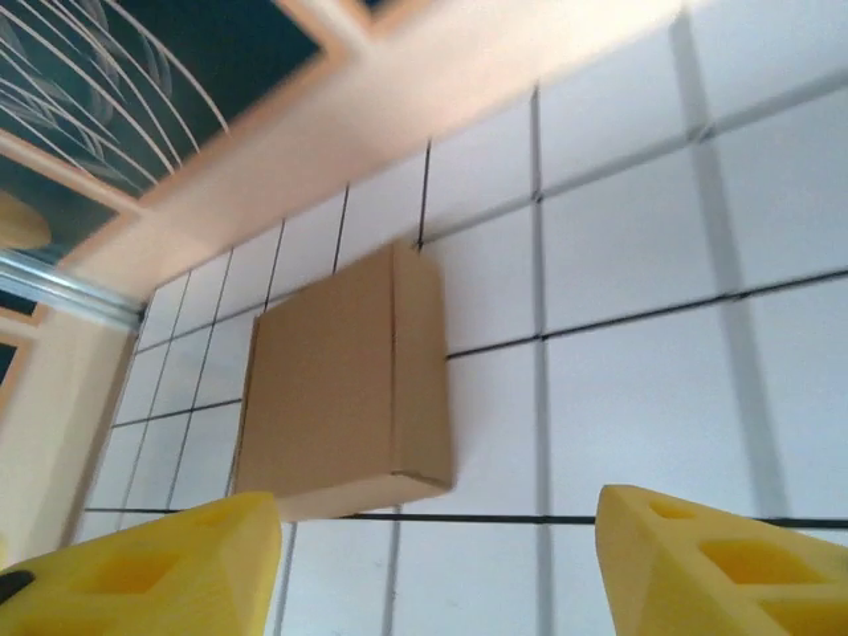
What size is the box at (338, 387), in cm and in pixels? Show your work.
Real span ≈ 16.0 cm
Edge pixels: (331, 277), (347, 514)
Span in the image = √((347 - 331)² + (514 - 277)²) = 238 px
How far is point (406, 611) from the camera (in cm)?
29.6
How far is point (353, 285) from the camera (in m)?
0.355
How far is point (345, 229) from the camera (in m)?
0.482
